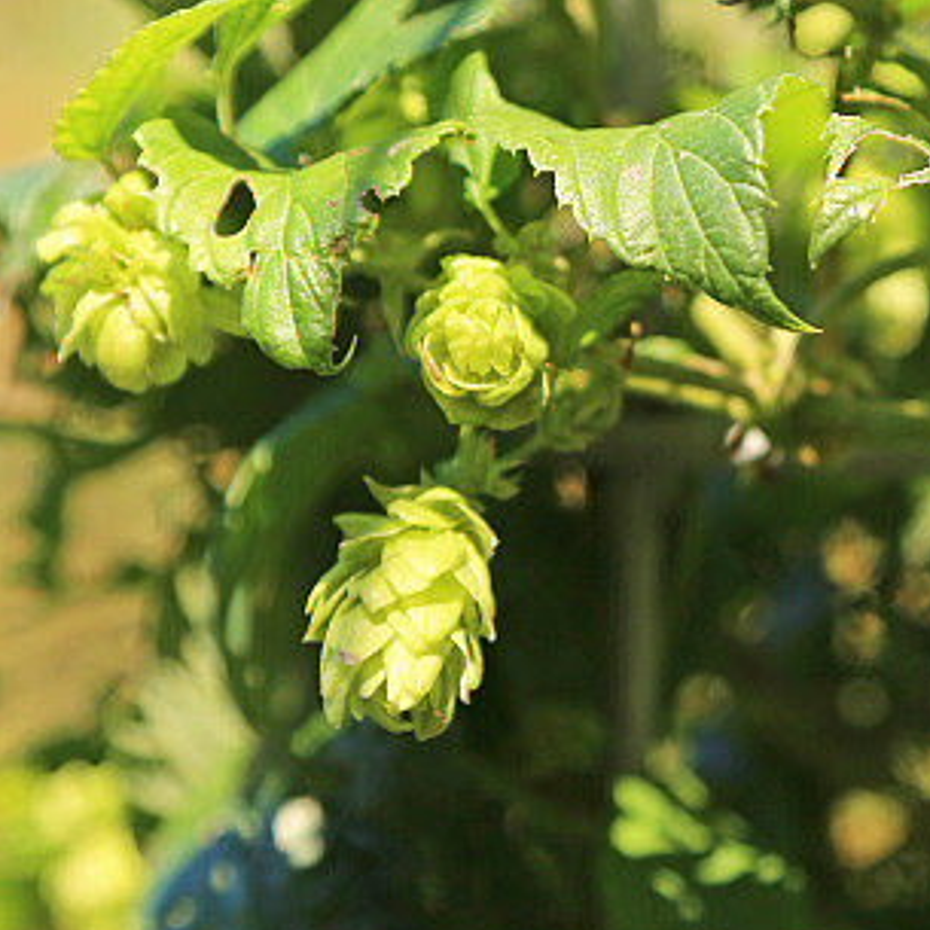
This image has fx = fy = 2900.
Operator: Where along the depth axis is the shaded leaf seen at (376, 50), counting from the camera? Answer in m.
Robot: 0.429 metres
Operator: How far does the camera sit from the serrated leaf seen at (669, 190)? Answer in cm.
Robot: 38.7 centimetres
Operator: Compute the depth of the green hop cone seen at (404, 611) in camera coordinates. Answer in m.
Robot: 0.402 metres
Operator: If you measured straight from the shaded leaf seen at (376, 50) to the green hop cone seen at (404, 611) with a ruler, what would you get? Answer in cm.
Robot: 8.6 centimetres
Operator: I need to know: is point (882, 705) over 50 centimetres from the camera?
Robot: yes
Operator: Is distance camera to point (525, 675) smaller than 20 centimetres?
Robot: no
